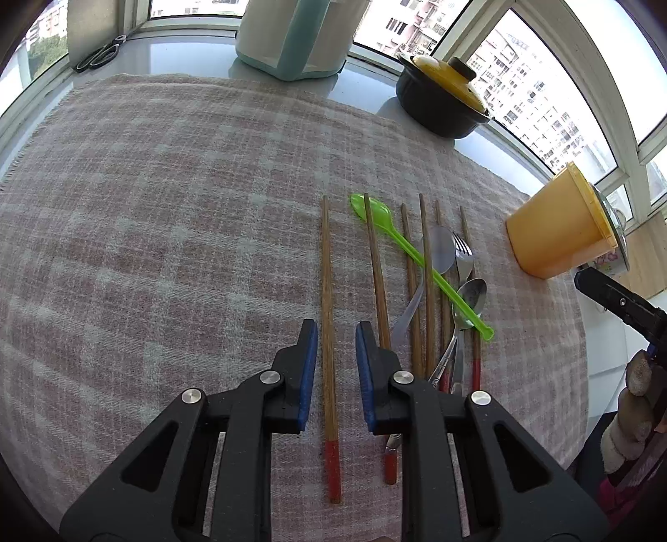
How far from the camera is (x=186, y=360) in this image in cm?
12.2

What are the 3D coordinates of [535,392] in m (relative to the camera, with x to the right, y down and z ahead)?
(0.242, 0.155, 0.208)

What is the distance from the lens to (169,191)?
0.16 meters

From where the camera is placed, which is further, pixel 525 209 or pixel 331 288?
pixel 525 209

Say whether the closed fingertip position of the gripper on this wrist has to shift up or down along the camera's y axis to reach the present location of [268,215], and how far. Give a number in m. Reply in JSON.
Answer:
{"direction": "up", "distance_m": 0.069}

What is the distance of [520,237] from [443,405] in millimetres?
313

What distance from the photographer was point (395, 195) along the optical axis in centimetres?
23.8

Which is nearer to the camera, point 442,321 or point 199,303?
point 199,303

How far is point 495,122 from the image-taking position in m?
0.51

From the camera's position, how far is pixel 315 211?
0.20 meters

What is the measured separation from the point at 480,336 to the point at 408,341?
8.4cm

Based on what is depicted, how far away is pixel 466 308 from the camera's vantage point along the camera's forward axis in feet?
0.64

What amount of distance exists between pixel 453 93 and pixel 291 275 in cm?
33.4

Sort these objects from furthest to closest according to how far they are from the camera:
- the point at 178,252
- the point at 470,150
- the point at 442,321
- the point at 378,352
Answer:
the point at 470,150, the point at 442,321, the point at 178,252, the point at 378,352

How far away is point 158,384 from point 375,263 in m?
0.17

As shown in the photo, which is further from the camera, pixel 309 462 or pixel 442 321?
pixel 442 321

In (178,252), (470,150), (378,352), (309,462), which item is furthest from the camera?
(470,150)

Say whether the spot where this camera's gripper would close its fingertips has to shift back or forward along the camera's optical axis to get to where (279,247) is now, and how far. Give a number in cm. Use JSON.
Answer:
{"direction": "forward", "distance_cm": 4.3}

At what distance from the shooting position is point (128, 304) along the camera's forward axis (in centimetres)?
11.9

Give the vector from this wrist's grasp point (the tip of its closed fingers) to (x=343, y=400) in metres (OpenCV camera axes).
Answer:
(0.006, 0.051, 0.015)

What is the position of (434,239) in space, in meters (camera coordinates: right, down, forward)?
(0.095, -0.023, 0.231)

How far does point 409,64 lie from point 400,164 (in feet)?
0.59

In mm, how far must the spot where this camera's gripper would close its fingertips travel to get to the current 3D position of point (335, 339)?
33

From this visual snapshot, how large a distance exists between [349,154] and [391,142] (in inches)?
2.90

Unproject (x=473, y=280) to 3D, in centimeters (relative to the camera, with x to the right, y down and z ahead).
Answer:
(12.6, 1.6, 20.9)

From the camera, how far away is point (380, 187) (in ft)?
0.77

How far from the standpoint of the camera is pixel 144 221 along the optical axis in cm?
14.3
